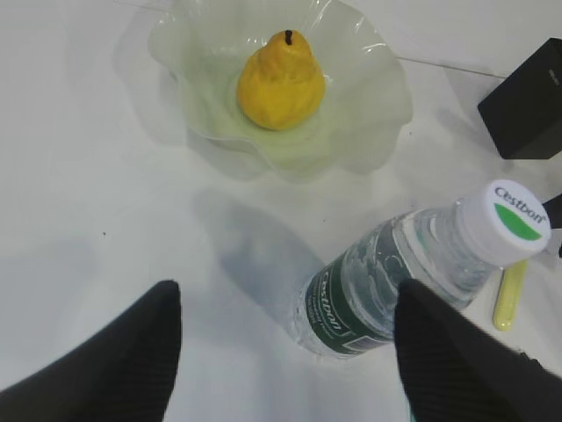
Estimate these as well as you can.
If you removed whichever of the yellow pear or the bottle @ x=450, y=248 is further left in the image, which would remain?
the bottle
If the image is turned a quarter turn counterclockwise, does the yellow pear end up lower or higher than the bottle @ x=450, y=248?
lower
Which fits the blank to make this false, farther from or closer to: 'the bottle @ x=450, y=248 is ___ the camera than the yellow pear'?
farther from
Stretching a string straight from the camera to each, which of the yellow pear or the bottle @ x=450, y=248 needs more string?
the yellow pear
